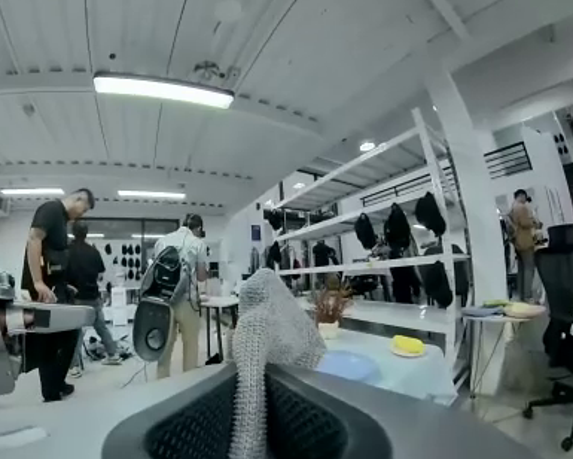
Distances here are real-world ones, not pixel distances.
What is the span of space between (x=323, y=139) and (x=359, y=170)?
119.1cm

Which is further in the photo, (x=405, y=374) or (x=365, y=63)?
(x=365, y=63)

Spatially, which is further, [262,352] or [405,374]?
[405,374]

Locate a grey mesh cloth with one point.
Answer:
(270,313)

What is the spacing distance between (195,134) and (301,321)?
335.5cm

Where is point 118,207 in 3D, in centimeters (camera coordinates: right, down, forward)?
(-389.5, -58.0, 435.5)

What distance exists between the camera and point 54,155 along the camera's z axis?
2337mm

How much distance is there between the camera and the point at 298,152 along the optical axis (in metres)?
3.504

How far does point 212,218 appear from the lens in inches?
218.32

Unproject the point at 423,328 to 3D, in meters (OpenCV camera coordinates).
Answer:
(0.936, 0.636, 1.330)

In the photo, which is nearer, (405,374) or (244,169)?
(405,374)

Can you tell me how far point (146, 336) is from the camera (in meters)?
1.412

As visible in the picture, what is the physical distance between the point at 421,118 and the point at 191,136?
276.8cm

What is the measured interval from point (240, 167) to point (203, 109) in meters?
1.658

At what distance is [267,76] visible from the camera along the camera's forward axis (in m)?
2.125

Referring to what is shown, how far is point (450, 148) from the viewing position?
1.699m

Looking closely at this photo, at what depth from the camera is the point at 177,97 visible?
172.4 cm

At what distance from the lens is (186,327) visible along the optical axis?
1640 millimetres
